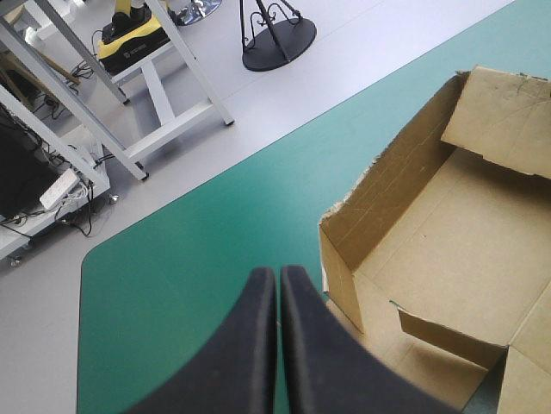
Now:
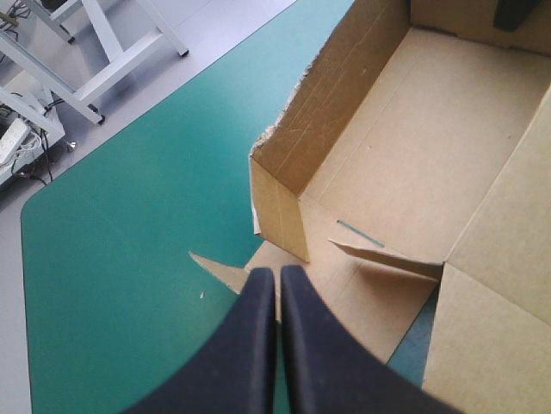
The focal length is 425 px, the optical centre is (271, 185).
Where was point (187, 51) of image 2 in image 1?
[232, 121]
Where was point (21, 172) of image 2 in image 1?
[64, 219]
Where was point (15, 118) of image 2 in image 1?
[67, 168]
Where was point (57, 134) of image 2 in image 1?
[103, 187]
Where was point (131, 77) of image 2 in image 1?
[177, 140]
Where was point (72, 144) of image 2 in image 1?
[115, 197]
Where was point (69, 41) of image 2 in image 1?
[124, 103]
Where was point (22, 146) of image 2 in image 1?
[69, 195]
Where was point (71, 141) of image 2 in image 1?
[113, 194]
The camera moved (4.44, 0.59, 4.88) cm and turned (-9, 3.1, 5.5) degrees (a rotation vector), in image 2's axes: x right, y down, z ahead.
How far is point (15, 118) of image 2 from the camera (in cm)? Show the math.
In image 1: (67, 168)
Lens distortion: small
With the camera's turn undone = (67, 168) rotated by (9, -3.1, -5.5) degrees = (30, 121)
Parallax in x = 30 − 15 = 15 px
Pixels from centre = 30 − 271 = -241 px
Depth = (focal length × move right − pixels from centre × move ahead) ÷ parallax = (425 × 4.44 − (-241) × 4.88) ÷ 15 = (1887 − (-1176.08)) ÷ 15 = 3063.08 ÷ 15 = 204.2 cm
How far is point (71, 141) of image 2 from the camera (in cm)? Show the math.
In image 1: (113, 194)
Lens distortion: small
With the camera's turn undone = (113, 194) rotated by (9, -3.1, -5.5) degrees = (84, 143)
Parallax in x = 84 − 71 = 13 px
Pixels from centre = 84 − 271 = -187 px
Depth = (focal length × move right − pixels from centre × move ahead) ÷ parallax = (425 × 4.44 − (-187) × 4.88) ÷ 13 = (1887 − (-912.56)) ÷ 13 = 2799.56 ÷ 13 = 215.4 cm
